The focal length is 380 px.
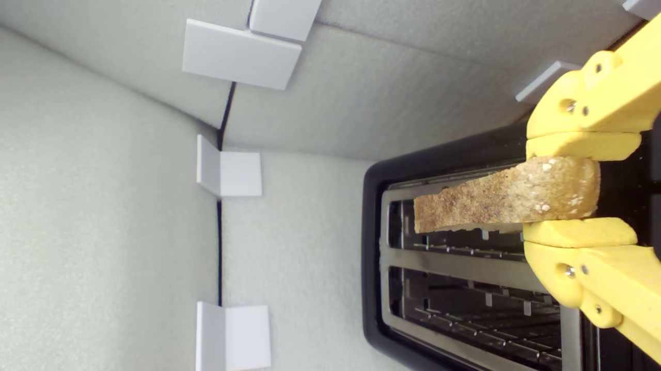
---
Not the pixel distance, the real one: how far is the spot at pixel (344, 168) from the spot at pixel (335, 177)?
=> 2.0 centimetres or so.
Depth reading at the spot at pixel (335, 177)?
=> 56.4 centimetres or so.
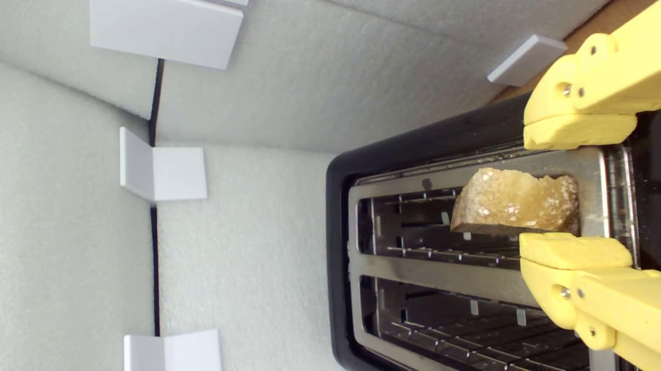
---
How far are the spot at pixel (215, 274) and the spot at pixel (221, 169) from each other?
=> roughly 12.4 centimetres
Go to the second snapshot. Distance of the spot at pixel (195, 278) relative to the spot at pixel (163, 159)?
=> approx 13.7 centimetres
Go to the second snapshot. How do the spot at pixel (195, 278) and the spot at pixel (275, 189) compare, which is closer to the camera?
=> Pretty sure it's the spot at pixel (195, 278).
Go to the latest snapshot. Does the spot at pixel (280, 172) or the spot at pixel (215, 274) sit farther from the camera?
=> That's the spot at pixel (280, 172).
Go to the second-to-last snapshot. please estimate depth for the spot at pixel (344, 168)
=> About 56.9 centimetres from the camera.
